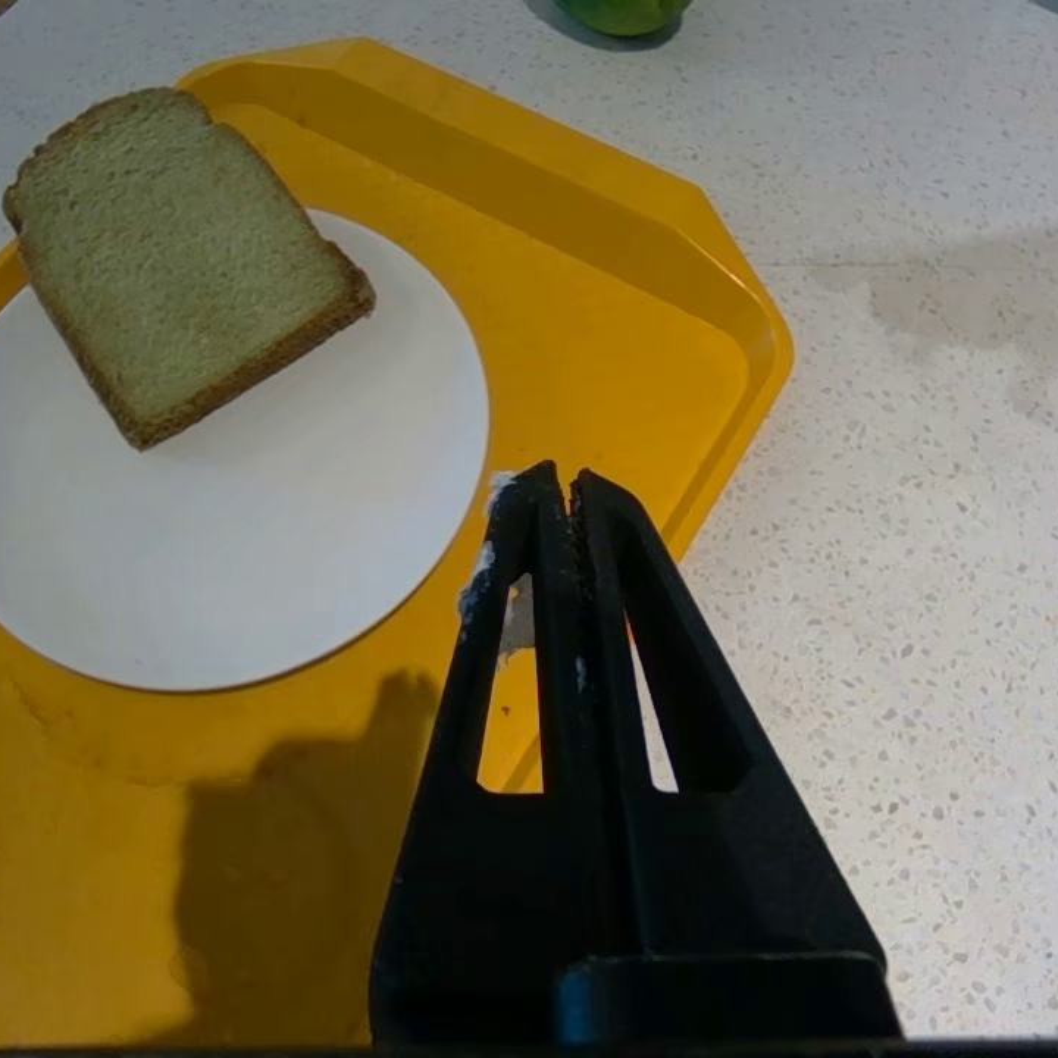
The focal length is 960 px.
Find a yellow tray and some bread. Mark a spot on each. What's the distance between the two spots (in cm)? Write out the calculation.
Yellow tray: pixel (127, 898), depth ≈ 29.9 cm
Bread: pixel (185, 269), depth ≈ 35.6 cm
Gap across the image ≈ 21.2 cm
Depth gap = 35.6 - 29.9 = 5.7 cm
Total distance = sqrt(gap across the image^2 + depth gap^2) = sqrt(21.2^2 + 5.7^2) = 22.0 cm
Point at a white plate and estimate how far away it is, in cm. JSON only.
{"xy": [185, 563], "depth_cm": 34.1}
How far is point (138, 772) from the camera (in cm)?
31.5
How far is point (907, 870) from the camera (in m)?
0.302
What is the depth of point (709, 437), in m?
0.366
